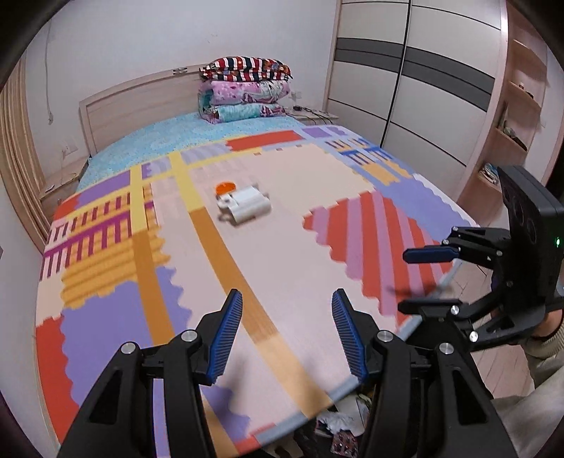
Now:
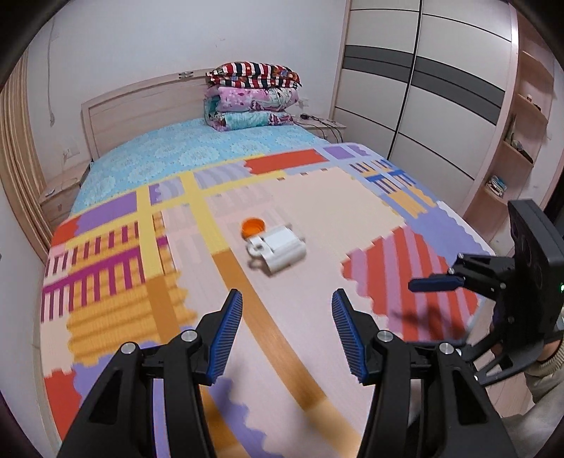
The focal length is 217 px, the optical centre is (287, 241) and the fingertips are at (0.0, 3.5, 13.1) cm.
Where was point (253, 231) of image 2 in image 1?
[224, 191]
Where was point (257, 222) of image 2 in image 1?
[229, 184]
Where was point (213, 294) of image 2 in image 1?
[186, 241]
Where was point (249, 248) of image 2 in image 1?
[218, 202]
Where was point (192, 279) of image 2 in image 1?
[170, 230]
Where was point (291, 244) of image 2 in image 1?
[255, 198]
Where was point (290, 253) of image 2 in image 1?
[254, 205]
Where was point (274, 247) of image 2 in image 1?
[239, 200]
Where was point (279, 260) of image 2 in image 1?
[243, 211]
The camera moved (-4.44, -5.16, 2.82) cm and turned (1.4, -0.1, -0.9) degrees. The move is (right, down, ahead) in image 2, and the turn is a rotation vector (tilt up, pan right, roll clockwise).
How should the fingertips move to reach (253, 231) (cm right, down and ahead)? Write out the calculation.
In image 1: (224, 191)
Lens distortion: too large to triangulate
Estimated depth: about 27.8 cm
Right of the camera: about -4.5 cm
Down from the camera: about -1.2 cm
Offset = (right, down, depth) - fingertips = (-4.5, -1.2, 27.8) - (0.0, 3.5, 13.1) = (-4.5, -4.7, 14.7) cm
Would closing now pinch that exact spot? no
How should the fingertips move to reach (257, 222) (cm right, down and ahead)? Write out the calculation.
In image 1: (229, 184)
Lens distortion: too large to triangulate
Estimated depth: about 28.1 cm
Right of the camera = (x - centre x) * depth / focal length = (257 - 287) * 28.1 / 217 = -3.9 cm
Down from the camera = (y - centre y) * depth / focal length = (222 - 241) * 28.1 / 217 = -2.5 cm
Offset = (right, down, depth) - fingertips = (-3.9, -2.5, 28.1) - (0.0, 3.5, 13.1) = (-3.9, -6.0, 15.0) cm
Would closing now pinch that exact spot? no
